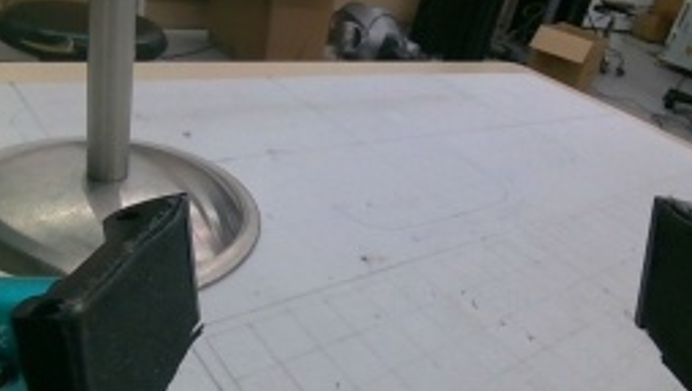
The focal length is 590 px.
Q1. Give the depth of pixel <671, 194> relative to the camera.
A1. Maybe 19.4 inches.

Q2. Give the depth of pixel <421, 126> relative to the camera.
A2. Maybe 19.6 inches.

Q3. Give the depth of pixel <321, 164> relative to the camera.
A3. Maybe 15.4 inches.

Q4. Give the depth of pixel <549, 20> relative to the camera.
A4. Maybe 136.2 inches.

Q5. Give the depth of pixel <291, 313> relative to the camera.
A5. Maybe 10.1 inches.

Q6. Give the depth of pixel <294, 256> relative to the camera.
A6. Maybe 11.6 inches.

